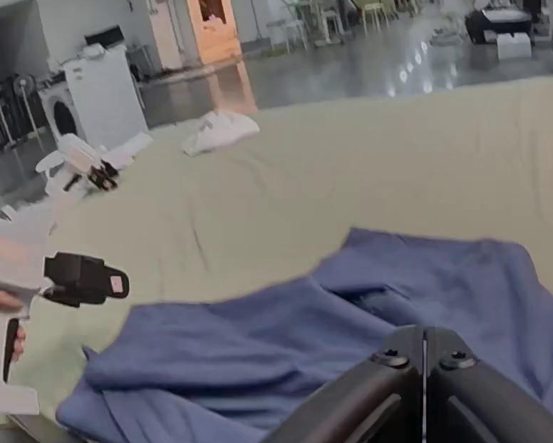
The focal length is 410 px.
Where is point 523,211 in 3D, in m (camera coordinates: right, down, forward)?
(0.318, -0.006, 0.459)

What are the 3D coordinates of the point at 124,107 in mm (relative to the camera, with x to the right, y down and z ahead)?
(-1260, -828, 3095)

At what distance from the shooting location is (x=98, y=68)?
2813 mm

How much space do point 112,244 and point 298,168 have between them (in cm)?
37.5

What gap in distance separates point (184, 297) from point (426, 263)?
1.046ft

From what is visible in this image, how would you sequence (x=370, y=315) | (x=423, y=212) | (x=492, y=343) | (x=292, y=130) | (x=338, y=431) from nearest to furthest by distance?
(x=338, y=431) < (x=492, y=343) < (x=370, y=315) < (x=423, y=212) < (x=292, y=130)

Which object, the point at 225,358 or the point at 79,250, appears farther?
the point at 79,250

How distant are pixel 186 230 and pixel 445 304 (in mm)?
444

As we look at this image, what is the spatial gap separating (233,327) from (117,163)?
2.590 ft

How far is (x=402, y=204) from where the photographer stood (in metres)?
0.566

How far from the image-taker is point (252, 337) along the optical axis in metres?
0.449

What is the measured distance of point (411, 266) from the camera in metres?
0.457

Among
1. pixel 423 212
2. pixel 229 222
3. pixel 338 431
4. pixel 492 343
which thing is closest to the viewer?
pixel 338 431

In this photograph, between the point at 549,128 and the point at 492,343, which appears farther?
the point at 549,128

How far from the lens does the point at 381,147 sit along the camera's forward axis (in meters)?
0.729

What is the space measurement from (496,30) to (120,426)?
3.970 metres

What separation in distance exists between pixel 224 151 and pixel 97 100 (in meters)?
2.393

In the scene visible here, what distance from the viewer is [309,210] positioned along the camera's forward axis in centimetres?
62.8

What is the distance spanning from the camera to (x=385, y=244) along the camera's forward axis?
0.505m

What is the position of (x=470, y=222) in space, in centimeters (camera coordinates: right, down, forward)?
(24.8, 0.6, 48.2)

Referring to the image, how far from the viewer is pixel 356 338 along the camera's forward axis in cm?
39.6

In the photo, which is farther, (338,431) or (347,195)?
(347,195)

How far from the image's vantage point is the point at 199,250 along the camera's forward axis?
0.633 meters
